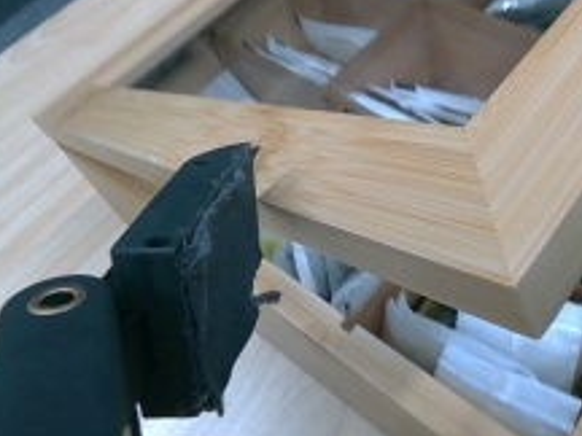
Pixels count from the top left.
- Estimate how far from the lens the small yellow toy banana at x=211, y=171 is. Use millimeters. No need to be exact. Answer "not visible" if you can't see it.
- not visible
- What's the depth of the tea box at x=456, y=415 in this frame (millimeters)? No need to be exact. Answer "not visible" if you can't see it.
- 153mm.
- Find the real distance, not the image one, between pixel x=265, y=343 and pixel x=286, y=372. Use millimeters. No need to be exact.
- 17mm.
